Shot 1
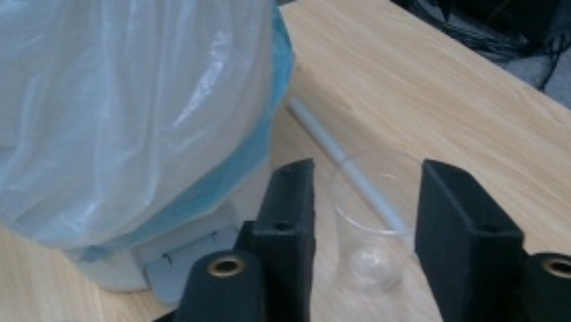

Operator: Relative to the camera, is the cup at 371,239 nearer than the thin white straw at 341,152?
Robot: Yes.
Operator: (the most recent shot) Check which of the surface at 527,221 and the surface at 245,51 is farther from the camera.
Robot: The surface at 527,221.
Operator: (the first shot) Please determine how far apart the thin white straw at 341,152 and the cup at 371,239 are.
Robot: 0.103 m.
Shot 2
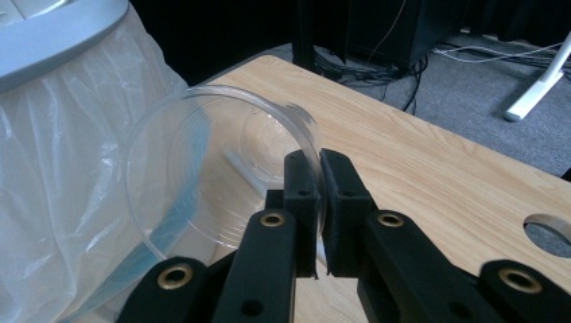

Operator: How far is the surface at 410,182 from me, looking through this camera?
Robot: 0.361 m.
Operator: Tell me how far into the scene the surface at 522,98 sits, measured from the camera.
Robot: 1.314 m.
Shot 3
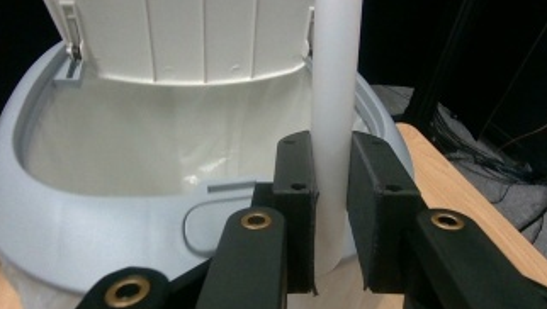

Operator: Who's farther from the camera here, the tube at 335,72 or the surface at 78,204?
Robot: The surface at 78,204.
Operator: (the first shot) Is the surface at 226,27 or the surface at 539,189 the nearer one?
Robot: The surface at 226,27.
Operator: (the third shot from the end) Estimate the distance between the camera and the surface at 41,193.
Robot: 0.210 m.
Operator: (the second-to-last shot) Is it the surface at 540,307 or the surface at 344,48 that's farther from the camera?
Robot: The surface at 344,48.
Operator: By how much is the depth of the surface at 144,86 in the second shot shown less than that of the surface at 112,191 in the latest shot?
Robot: 0.118 m.
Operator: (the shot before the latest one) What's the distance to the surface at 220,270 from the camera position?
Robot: 0.066 m.
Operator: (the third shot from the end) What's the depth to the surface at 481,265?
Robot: 0.073 m.
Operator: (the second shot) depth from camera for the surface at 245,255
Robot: 0.061 m.
